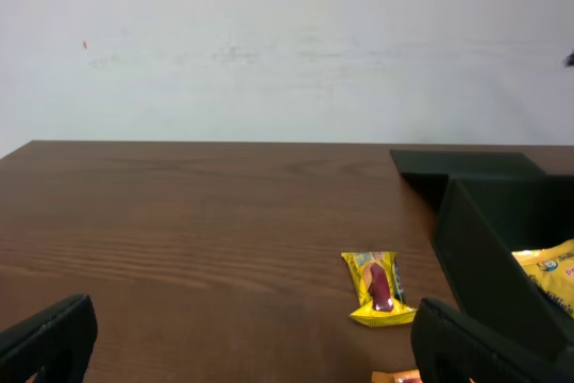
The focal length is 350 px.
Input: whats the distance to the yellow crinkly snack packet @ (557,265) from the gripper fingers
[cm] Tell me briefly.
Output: Looks like 32 cm.
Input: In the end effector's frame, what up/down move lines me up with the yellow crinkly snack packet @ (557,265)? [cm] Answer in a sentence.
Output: You'd move 11 cm down.
